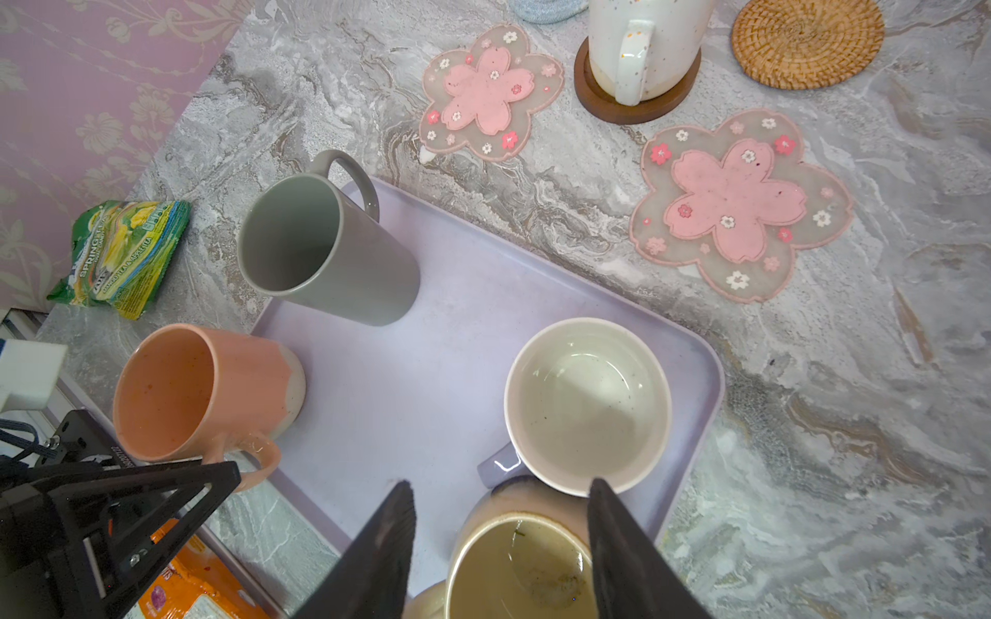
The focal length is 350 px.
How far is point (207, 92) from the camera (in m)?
0.470
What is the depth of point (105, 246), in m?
0.398
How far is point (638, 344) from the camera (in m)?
0.185
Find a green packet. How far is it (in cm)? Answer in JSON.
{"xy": [125, 235], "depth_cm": 38.9}
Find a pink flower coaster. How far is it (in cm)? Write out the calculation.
Pixel: (738, 205)
Edges: (662, 131), (793, 269)
Apparent size = sqrt((793 - 662)**2 + (269 - 131)**2) = 190 px
True size ~ 14.6 cm
Distance = focal length * true size / apparent size = 350 * 14.6 / 190 = 26.9 cm
